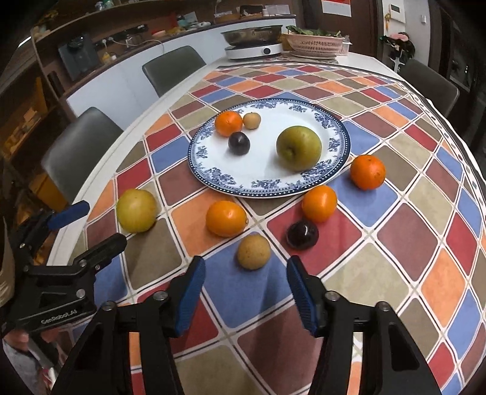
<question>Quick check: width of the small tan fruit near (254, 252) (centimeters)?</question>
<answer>Looks like 2.6 cm.</answer>
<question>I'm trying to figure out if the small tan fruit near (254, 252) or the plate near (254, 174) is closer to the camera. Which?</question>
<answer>The small tan fruit, by the look of it.</answer>
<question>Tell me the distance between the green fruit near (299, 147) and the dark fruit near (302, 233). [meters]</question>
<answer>They're about 0.085 m apart.</answer>
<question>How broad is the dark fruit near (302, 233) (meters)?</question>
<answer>Looks like 0.027 m.</answer>
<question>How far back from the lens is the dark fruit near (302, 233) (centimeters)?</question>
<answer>14.2 cm from the camera.</answer>
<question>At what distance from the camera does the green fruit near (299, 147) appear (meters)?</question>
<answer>Its depth is about 0.170 m.</answer>
